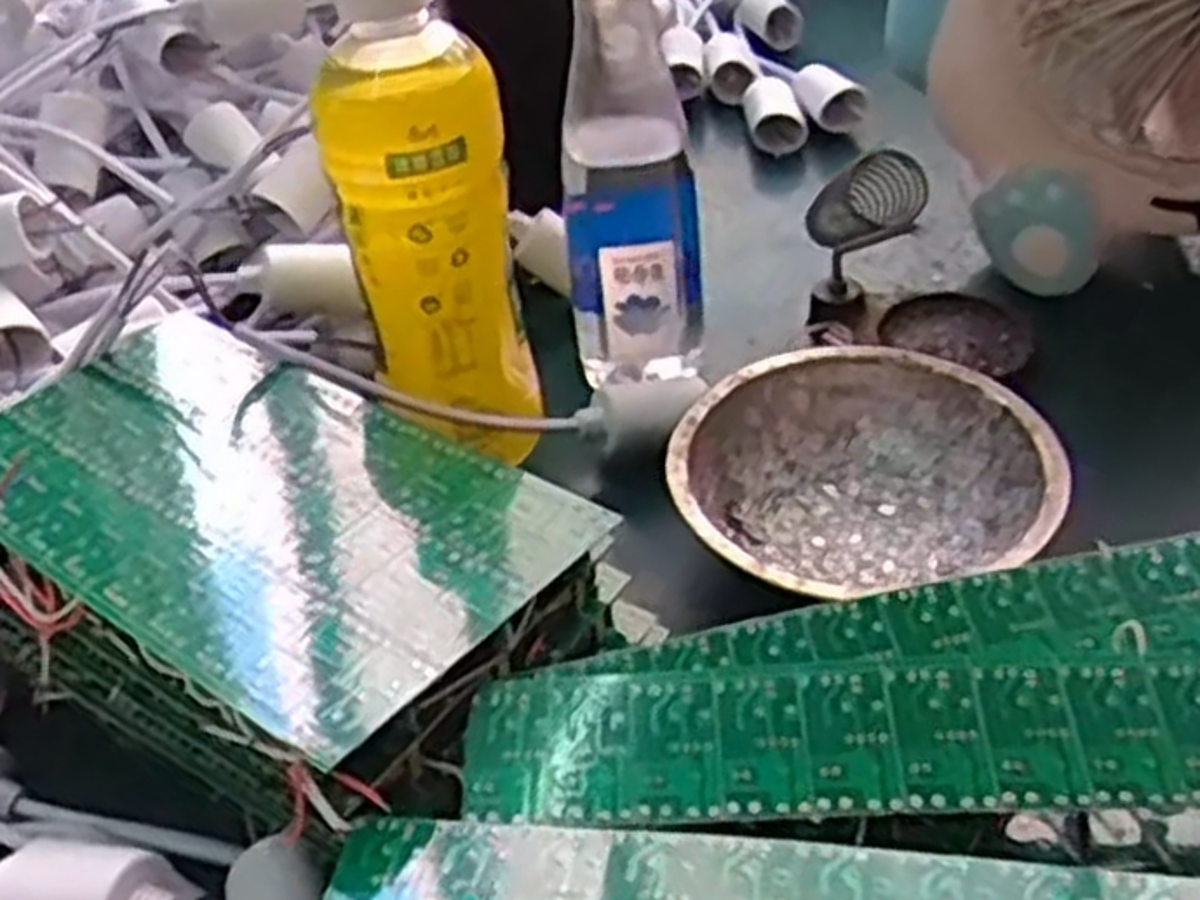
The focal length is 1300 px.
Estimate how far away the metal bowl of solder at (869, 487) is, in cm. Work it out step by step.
Edge pixels: (665, 472), (1071, 472)
True size ≈ 14.4 cm
Size in pixels = 1071 - 665 = 406 px
Depth = focal length · true size / size in pixels = 1300 · 14.4 / 406 = 46.1 cm
